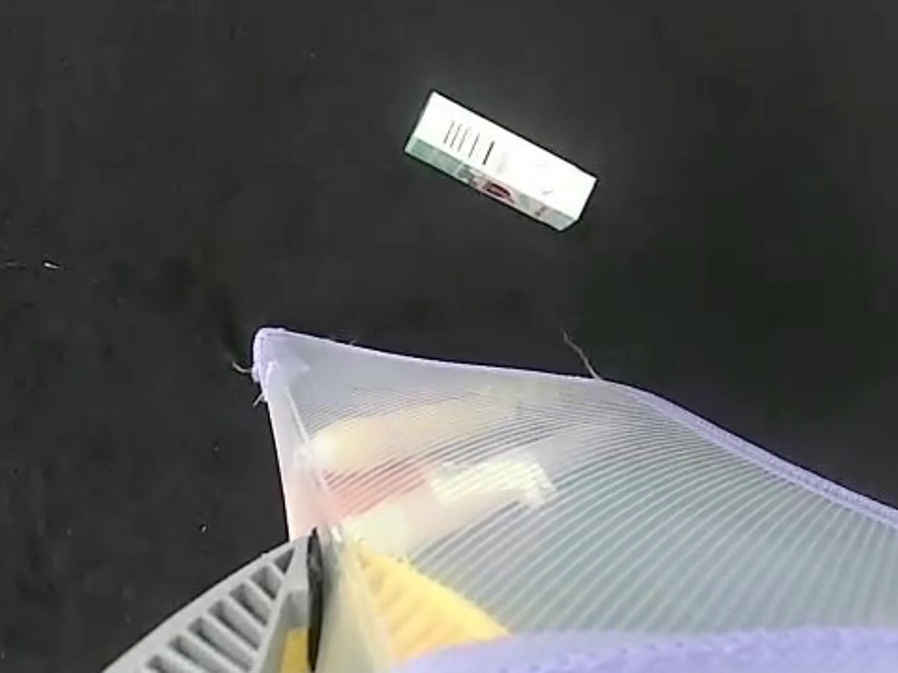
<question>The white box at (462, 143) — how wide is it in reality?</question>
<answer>2.2 centimeters or so.</answer>
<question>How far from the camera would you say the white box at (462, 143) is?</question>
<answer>Roughly 28.8 centimeters.</answer>
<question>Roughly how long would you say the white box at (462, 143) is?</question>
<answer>It's about 6.4 centimeters long.</answer>
